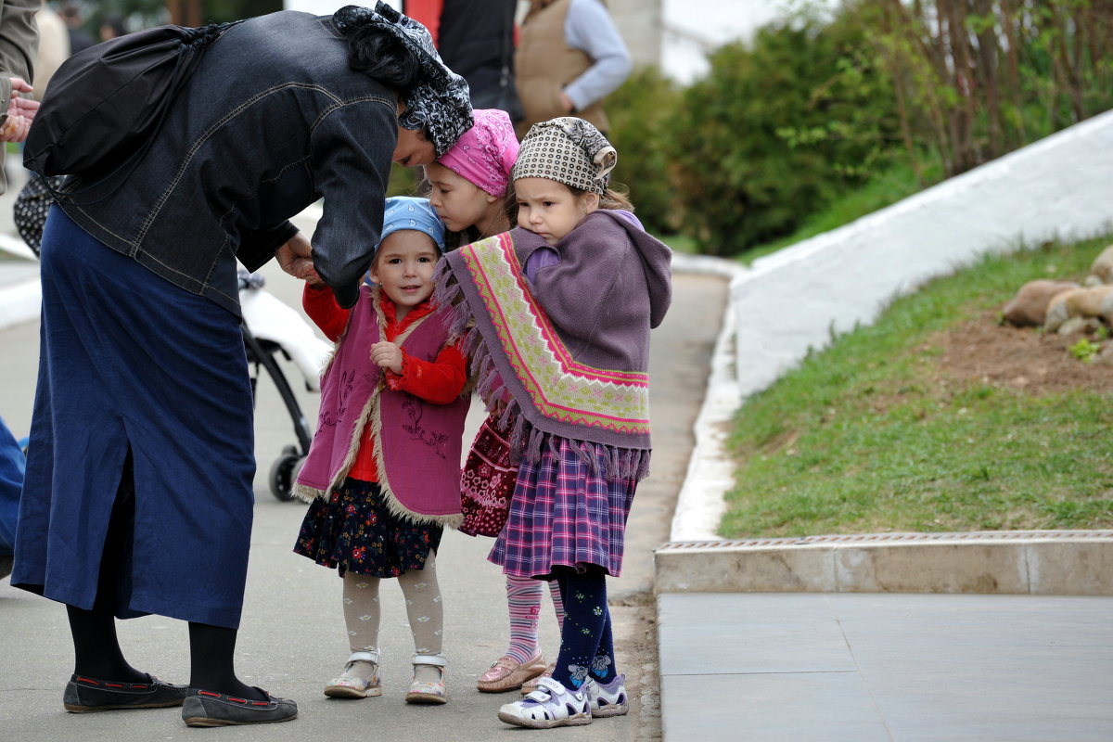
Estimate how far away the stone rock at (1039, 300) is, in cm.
1323.4
